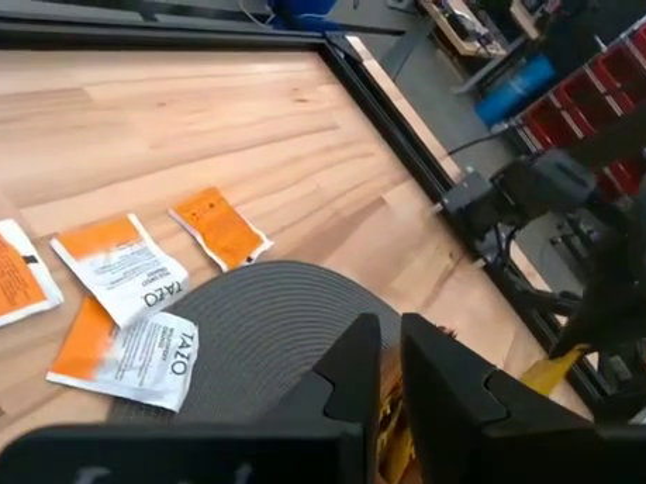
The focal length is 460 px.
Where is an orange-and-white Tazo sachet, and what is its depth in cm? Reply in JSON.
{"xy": [135, 279], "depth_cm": 31.5}
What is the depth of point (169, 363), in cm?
30.2
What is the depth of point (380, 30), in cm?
358.4
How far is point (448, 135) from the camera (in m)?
3.53
